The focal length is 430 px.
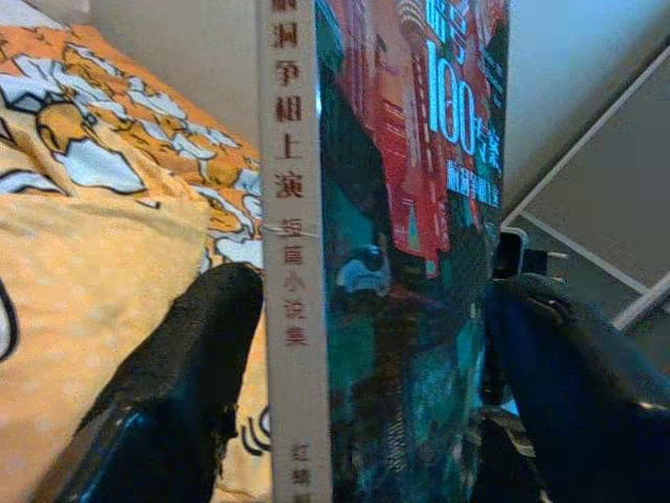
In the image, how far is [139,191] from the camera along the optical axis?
2.005ft

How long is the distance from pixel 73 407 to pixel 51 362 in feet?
0.13

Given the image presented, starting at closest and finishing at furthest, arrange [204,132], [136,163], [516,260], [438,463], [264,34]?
[264,34] → [438,463] → [516,260] → [136,163] → [204,132]

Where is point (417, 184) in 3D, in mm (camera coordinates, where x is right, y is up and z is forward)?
(19, 17, 105)

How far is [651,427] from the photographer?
0.191ft

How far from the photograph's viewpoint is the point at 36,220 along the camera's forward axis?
416 mm

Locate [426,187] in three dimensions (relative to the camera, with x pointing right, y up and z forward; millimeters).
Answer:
(22, 18, 110)

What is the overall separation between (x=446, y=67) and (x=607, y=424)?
9.8 centimetres

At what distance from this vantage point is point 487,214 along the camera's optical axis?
6.68 inches

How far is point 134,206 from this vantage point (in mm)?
513

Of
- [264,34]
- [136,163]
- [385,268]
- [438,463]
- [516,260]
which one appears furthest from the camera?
[136,163]

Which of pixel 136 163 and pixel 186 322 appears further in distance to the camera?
pixel 136 163

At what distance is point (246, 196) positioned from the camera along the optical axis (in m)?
0.97

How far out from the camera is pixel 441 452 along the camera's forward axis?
0.370 feet

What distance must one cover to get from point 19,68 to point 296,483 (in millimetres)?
945

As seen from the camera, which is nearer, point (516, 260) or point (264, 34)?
point (264, 34)

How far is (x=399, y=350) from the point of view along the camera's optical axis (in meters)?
0.09

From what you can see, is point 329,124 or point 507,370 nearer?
point 329,124

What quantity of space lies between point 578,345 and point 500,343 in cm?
3.0

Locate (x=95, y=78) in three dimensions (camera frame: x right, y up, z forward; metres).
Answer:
(-0.549, 0.400, 0.941)

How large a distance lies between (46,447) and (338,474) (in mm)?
318

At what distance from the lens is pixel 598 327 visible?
0.235ft
